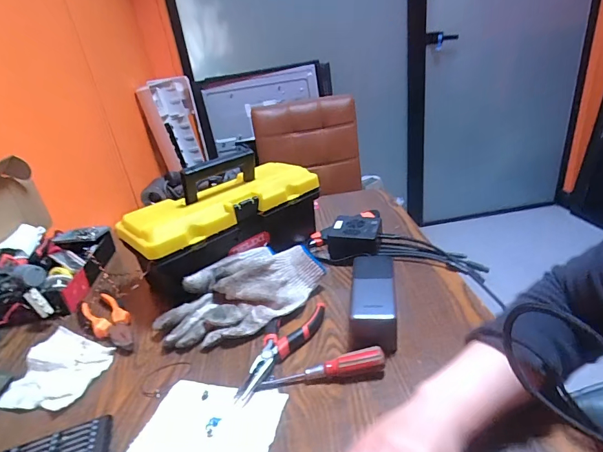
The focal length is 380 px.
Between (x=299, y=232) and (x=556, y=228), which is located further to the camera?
(x=556, y=228)

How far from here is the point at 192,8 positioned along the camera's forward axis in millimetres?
1797

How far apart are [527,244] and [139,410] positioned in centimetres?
215.2

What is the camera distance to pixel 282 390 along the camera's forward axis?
0.395 metres

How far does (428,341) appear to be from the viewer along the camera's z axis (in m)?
0.436

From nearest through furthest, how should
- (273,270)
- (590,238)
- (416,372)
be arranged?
(416,372) → (273,270) → (590,238)

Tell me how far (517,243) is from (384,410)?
6.584 feet

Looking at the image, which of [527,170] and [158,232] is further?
[527,170]

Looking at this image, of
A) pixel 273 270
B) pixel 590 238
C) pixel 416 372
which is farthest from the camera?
pixel 590 238

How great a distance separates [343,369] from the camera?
1.292ft

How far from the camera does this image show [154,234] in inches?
19.27

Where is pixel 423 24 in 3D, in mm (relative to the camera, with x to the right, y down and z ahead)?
(626, -1033, 1900)

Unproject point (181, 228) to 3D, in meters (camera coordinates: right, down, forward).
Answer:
(-0.156, 0.003, 0.498)

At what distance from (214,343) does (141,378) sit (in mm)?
88

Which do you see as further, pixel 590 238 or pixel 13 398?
pixel 590 238

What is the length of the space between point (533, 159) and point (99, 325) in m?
2.210

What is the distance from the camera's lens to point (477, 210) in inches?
79.83

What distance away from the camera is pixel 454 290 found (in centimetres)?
50.8

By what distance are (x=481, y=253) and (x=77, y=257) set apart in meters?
1.971

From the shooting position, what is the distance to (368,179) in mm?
1850

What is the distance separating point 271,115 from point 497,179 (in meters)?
1.391

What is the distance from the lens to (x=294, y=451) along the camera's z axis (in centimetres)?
33.7

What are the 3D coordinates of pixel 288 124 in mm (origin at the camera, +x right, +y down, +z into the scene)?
(-45, -361, 1343)
